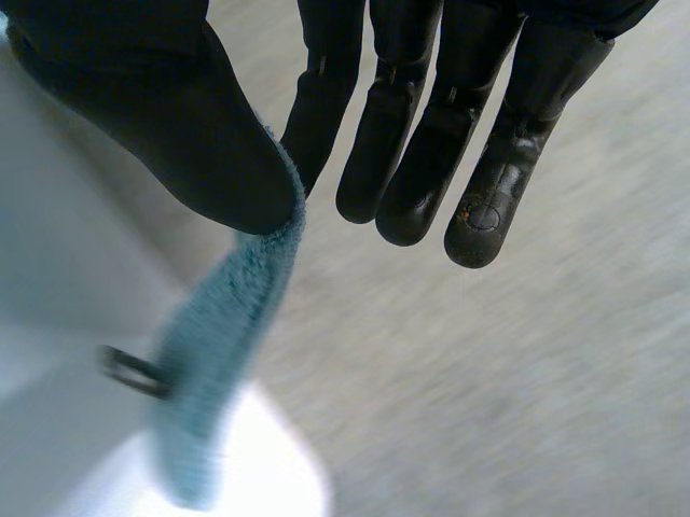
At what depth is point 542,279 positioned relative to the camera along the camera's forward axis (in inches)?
23.13

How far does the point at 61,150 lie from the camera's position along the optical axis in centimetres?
58.6

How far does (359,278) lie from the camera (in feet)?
1.959

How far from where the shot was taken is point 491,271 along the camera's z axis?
23.22 inches

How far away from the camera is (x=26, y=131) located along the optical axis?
542mm

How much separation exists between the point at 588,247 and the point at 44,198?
2.281ft

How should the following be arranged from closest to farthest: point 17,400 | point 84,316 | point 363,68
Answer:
point 17,400, point 84,316, point 363,68

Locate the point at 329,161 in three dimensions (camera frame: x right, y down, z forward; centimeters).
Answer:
(-1.6, -12.8, 58.1)

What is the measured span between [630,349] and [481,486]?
0.957 feet

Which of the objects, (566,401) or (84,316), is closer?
(84,316)

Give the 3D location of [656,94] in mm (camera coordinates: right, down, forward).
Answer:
(414, -211, 552)

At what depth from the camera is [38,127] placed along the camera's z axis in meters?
0.567

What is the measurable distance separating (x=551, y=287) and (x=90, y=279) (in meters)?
0.589

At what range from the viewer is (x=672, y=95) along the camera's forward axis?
0.552m

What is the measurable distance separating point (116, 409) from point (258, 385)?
230 mm

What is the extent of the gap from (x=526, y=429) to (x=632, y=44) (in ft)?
1.778

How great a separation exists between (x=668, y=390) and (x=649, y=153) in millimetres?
335

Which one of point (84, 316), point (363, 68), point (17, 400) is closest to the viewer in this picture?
point (17, 400)

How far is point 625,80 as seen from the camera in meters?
0.552

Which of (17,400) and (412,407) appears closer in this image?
(17,400)

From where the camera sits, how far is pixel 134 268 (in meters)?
0.560

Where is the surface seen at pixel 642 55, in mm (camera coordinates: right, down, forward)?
(392, -260, 547)

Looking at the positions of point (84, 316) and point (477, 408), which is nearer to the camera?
point (84, 316)
